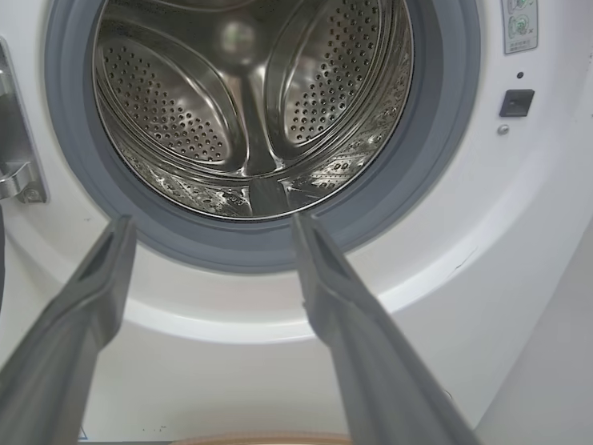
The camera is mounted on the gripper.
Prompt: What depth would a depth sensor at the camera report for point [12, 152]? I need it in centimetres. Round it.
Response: 29 cm.

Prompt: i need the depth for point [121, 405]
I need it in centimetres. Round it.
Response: 48 cm.

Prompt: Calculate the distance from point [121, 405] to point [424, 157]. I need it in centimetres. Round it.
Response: 45 cm.

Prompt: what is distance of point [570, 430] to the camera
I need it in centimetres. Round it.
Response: 65 cm.

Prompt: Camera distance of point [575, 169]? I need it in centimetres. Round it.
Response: 37 cm.

